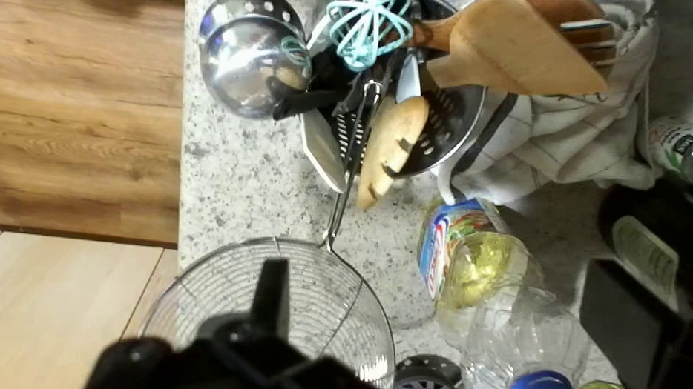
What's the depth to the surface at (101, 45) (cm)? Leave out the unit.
133.0
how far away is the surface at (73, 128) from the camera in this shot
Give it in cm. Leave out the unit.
141.4
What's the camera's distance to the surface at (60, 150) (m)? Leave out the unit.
1.438
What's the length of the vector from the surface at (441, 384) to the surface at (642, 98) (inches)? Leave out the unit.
14.7
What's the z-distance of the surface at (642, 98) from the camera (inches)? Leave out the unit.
20.5
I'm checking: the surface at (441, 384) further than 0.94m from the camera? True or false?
false
